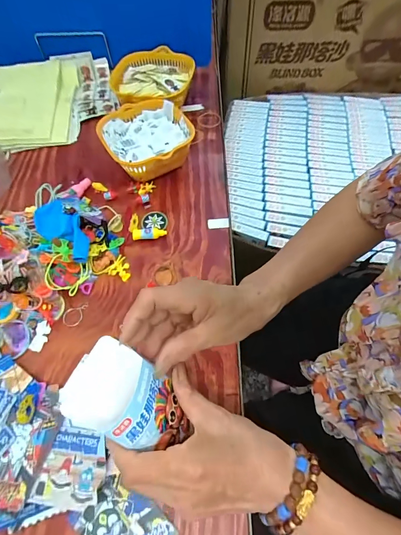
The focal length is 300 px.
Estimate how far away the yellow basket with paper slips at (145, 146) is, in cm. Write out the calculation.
Edges: (112, 158), (186, 115)
True span ≈ 14.1 cm
Span in pixels = √((186 − 112)² + (158 − 115)²) = 86 px
Distance = focal length × true span ÷ span in pixels = 300 × 14.1 ÷ 86 = 49.2 cm
